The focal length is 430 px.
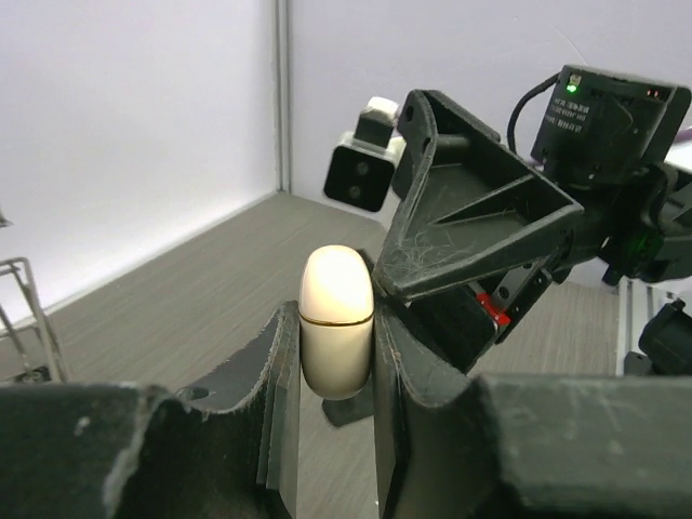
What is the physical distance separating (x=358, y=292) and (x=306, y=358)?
0.97 inches

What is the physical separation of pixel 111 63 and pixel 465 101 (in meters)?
0.559

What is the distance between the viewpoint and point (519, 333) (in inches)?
24.03

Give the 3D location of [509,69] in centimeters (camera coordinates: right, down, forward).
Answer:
(26.2, -31.0, 67.9)

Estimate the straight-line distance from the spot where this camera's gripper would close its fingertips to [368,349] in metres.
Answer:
0.027

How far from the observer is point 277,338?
0.107 meters

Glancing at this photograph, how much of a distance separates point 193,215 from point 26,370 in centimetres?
39.9

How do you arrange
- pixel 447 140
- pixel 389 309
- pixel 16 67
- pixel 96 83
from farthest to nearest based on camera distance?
1. pixel 96 83
2. pixel 16 67
3. pixel 447 140
4. pixel 389 309

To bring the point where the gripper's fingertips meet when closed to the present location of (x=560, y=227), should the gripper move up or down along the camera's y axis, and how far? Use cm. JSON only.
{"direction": "up", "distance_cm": 3.0}

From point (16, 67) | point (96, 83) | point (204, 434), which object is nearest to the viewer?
point (204, 434)

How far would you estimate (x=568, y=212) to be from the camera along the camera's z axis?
14.7cm

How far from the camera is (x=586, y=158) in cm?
22.5

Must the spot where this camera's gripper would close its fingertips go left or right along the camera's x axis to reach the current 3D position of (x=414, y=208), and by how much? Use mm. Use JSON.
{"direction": "right", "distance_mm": 28}

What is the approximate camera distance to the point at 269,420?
0.076 meters

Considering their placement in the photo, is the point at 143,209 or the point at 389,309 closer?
the point at 389,309

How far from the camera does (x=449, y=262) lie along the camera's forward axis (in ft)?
0.445

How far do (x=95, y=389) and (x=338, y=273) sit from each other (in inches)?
3.64

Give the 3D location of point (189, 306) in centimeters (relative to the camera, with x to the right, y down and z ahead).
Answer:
(-23.1, 6.5, 62.1)

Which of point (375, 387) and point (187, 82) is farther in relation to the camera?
point (187, 82)

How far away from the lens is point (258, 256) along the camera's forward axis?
746 mm

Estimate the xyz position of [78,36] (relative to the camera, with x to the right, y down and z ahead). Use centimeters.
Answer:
(-35.4, -29.7, 55.3)

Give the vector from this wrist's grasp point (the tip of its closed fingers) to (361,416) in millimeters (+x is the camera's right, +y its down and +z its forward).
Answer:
(10, 50, 38)

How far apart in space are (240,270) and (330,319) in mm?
609

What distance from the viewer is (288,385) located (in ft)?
0.312

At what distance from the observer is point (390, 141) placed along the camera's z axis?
268mm

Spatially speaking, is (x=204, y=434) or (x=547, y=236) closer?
(x=204, y=434)

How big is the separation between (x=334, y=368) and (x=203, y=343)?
0.481 m
